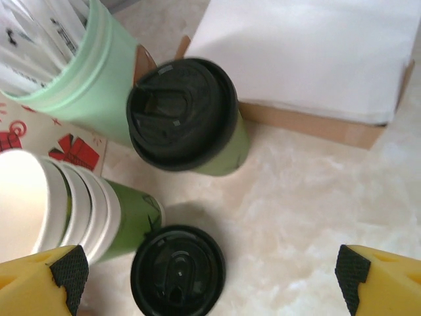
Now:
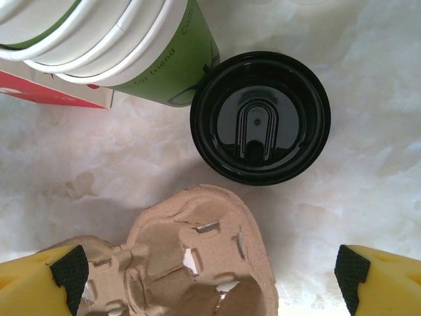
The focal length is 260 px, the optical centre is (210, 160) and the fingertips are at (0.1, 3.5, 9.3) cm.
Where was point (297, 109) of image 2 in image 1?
[206, 263]
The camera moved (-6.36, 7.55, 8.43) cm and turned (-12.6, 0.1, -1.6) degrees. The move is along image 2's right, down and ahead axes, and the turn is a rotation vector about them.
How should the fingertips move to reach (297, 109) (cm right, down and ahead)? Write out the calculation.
In image 1: (206, 263)
Lens distortion: small
With the camera's turn undone = (206, 263) rotated by (12.6, -0.1, 1.6) degrees = (204, 201)
Parallax in x = 204 - 297 = -93 px
Pixels from centre = 204 - 210 = -6 px
Depth = (focal length × move right - pixels from centre × move ahead) / parallax = (260 × (-6.36) - (-6) × 8.43) / (-93) = (-1653.6 - (-50.58)) / (-93) = -1603.02 / (-93) = 17.2 cm
Right of the camera = (x - centre x) × depth / focal length = (297 - 210) × 17.2 / 260 = 5.8 cm
Down from the camera = (y - centre y) × depth / focal length = (109 - 160) × 17.2 / 260 = -3.4 cm
From the fingertips = (right, down, depth) - fingertips = (5.8, -3.4, 17.2) - (0.1, 3.5, 9.3) = (5.7, -6.9, 7.9) cm
If I closed now, would that point be between the fingertips? no
